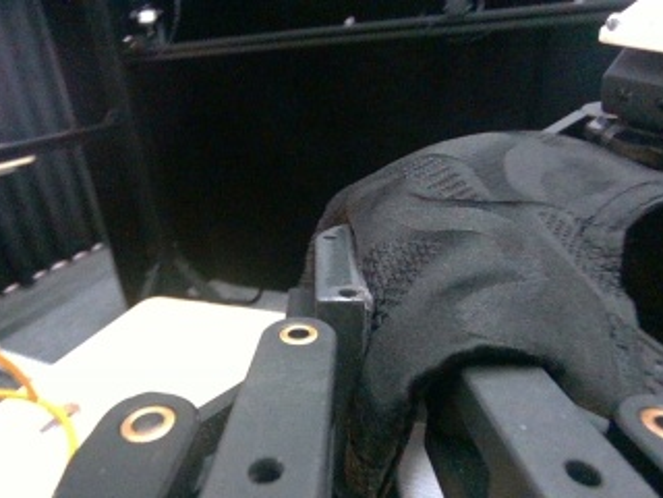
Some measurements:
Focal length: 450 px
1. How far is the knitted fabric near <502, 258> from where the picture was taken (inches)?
3.1
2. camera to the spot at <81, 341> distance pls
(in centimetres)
171.7
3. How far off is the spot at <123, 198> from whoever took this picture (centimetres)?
148.9
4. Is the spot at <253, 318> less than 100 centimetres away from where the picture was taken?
yes
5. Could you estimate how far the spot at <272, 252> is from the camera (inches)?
59.8
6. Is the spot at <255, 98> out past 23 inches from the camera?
yes
